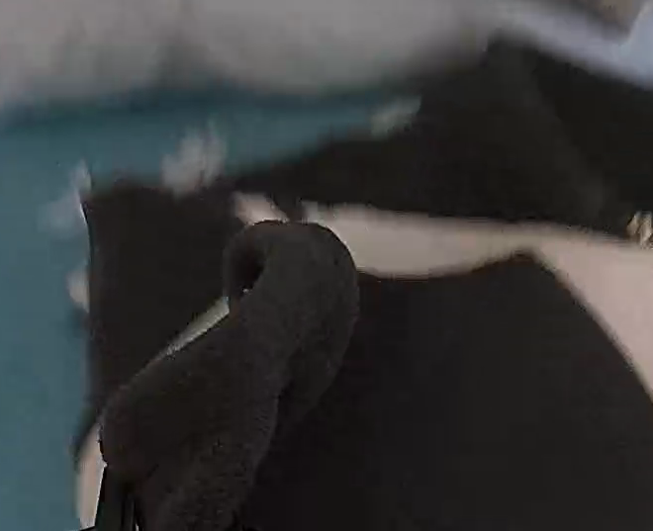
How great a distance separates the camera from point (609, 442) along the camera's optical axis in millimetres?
154

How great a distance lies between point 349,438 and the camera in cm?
15.2

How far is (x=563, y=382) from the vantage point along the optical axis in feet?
0.53

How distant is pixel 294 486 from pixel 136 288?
0.224ft

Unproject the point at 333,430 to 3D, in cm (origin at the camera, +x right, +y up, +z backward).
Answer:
(0.3, -4.2, -15.2)

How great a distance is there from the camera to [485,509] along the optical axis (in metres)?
0.15

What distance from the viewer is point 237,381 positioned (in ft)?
0.30

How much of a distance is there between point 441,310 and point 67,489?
0.564ft

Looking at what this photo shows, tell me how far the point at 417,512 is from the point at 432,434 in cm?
2.1

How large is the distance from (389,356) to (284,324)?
0.07 m

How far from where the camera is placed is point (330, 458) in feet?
0.49

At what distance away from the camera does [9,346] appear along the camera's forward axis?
24.3cm

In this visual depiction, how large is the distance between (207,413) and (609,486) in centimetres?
12.6

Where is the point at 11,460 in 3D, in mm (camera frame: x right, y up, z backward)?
(-134, -85, -229)

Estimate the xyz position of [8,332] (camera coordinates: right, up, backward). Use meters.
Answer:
(-0.142, -0.029, -0.245)

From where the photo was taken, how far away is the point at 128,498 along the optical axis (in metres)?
0.09

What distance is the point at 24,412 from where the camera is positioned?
235mm
